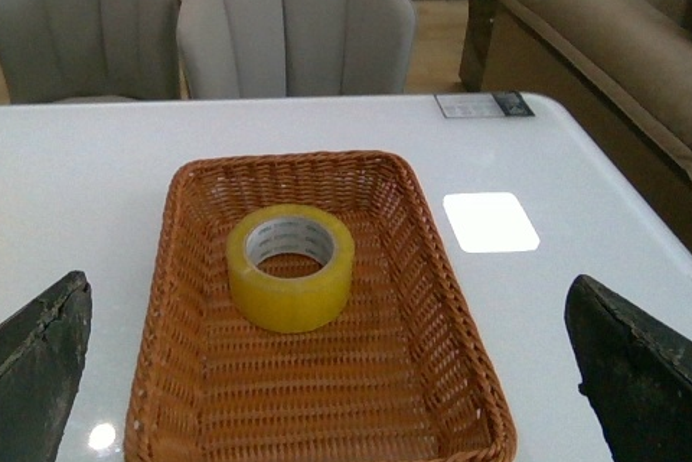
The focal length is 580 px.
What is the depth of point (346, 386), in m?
0.449
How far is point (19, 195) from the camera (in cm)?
68.5
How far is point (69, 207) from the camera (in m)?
0.665
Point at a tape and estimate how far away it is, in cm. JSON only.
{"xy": [283, 305], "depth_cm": 46.6}
